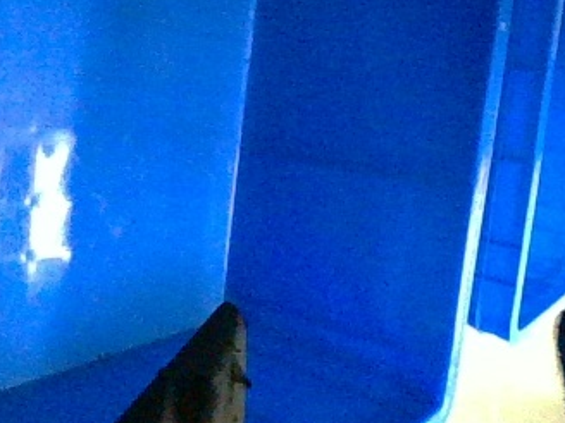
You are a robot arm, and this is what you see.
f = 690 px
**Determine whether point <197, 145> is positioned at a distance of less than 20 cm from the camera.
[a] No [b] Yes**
a

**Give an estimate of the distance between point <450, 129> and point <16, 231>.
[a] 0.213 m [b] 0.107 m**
a

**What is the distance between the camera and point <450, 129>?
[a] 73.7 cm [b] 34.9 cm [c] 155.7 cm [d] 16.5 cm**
b

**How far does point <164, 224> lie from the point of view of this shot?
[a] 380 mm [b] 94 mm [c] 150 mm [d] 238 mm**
a

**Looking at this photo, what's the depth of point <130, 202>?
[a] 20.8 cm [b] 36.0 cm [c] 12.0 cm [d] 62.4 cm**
b

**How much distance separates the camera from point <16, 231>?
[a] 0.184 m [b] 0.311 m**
b

